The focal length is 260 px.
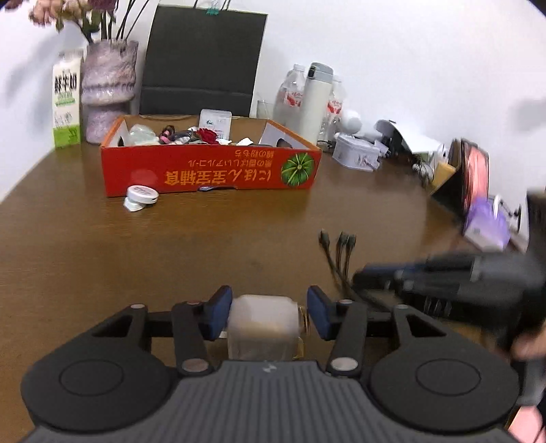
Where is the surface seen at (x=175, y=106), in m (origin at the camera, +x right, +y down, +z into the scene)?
(-0.210, -0.268, 0.490)

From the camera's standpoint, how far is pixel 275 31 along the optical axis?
1.761 feet

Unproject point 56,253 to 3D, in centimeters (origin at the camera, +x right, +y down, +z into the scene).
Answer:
(-22.5, 2.7, 19.6)

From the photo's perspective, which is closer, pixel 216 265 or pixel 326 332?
pixel 326 332

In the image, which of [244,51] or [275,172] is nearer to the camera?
[275,172]

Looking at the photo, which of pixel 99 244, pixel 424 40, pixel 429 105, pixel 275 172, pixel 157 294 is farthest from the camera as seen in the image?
pixel 429 105

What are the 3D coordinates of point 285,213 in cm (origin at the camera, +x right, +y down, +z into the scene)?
(1.9, -2.0, 34.6)

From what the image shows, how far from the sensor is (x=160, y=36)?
0.388 m

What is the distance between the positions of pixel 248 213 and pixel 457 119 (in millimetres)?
1205

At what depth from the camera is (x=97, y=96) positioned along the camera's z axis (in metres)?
0.392

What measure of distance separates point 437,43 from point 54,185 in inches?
49.84

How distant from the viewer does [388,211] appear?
428mm

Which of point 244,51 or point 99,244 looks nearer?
point 99,244

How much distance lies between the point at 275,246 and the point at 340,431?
24.6 centimetres

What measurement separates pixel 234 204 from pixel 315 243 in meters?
0.119

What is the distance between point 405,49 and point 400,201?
635 millimetres

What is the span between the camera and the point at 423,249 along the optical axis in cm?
34.1

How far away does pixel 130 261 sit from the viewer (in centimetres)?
21.7

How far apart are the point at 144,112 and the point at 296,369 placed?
0.578m

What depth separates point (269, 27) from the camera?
52.5 centimetres

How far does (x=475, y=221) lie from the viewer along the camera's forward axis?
15.43 inches

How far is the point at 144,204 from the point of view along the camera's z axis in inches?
11.47

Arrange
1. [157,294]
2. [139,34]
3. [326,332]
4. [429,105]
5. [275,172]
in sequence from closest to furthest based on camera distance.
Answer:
[326,332] → [157,294] → [275,172] → [139,34] → [429,105]
